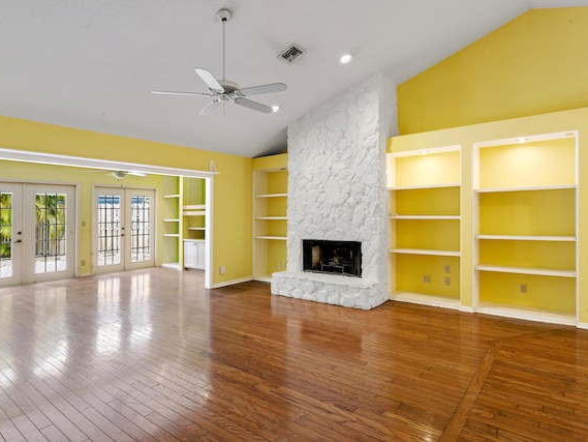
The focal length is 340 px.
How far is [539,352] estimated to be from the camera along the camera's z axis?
11.8ft

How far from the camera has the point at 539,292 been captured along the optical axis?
503 centimetres

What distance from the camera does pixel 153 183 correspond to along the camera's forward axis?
9.57 metres

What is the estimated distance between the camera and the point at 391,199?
592 cm

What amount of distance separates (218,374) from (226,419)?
0.72 m

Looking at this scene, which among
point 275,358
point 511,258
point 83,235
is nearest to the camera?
point 275,358

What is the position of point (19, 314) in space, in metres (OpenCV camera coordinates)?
(-3.99, 1.35, 4.89)

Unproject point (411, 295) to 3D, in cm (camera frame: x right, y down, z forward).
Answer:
(195, 123, 575)

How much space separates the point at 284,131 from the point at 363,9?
2935mm

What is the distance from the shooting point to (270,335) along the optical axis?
4.07 m

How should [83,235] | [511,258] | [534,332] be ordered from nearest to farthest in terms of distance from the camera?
[534,332], [511,258], [83,235]

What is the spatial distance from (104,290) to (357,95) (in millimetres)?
5837

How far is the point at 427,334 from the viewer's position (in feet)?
13.5

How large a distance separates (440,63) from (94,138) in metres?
5.57

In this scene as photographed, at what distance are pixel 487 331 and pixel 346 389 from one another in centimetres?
238

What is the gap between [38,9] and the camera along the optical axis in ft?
9.87

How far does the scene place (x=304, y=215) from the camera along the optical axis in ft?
20.5

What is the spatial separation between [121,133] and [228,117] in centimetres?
168

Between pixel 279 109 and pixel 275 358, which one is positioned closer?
pixel 275 358

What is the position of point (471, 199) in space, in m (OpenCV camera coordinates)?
(2.55, -0.31, 5.02)

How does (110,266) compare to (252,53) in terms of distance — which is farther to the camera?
(110,266)

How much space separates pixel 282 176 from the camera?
297 inches
